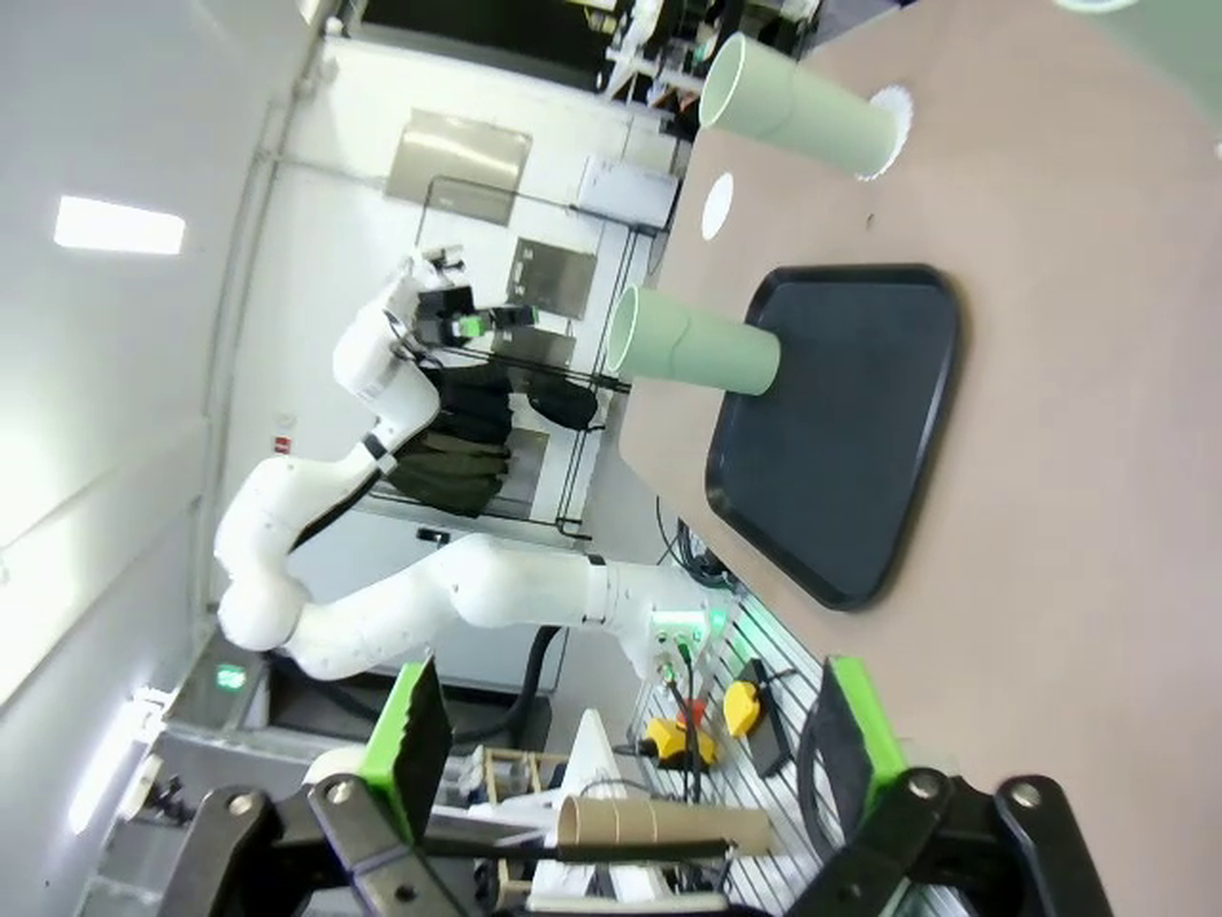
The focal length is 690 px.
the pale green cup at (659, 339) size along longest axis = 0.169 m
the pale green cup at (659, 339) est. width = 0.069 m
